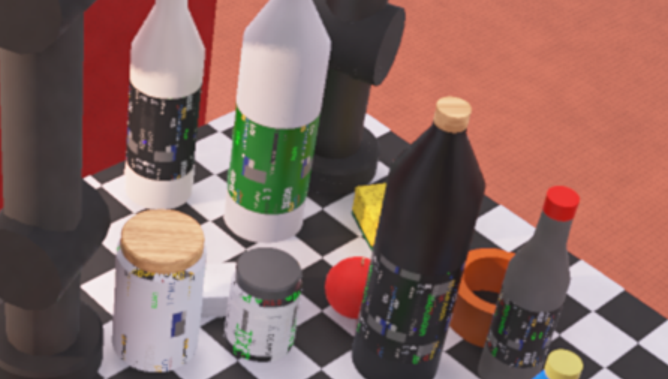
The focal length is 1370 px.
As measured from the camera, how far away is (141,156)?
1.466 m

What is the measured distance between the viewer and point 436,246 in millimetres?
1224

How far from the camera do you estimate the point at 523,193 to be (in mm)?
2862

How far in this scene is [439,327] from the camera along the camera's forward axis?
1299 mm

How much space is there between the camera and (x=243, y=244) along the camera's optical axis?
1.479 meters

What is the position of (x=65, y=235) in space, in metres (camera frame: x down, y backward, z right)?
(0.040, -1.180, -0.233)

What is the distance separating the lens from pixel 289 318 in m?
1.315

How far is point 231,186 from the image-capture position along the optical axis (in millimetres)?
1468

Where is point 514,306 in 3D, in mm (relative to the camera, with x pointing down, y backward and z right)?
(110, -1293, 169)

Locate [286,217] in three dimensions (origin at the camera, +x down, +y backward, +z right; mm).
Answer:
(31, -1473, -51)

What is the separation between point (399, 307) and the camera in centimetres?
127.4

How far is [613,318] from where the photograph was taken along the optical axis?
4.819 ft
